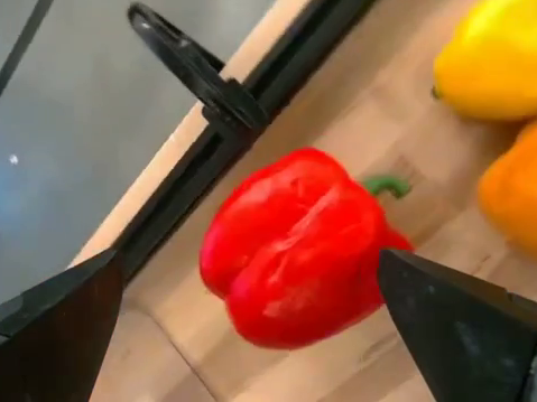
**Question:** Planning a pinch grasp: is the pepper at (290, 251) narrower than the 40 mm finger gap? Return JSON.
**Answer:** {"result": false}

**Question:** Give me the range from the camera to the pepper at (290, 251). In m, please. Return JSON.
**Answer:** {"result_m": 0.133}

